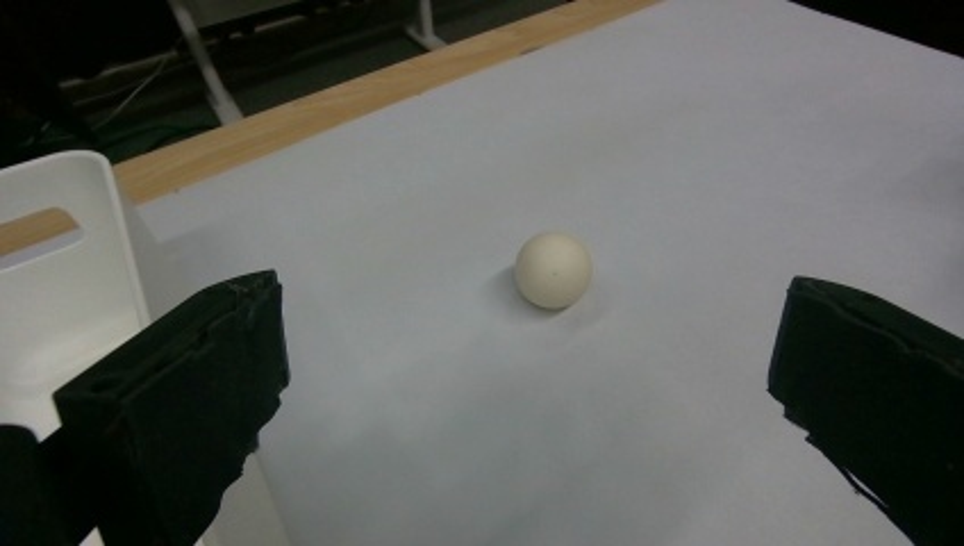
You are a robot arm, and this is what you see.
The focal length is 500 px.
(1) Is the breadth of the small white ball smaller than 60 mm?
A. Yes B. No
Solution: A
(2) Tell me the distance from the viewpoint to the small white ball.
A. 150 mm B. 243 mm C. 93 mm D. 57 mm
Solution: B
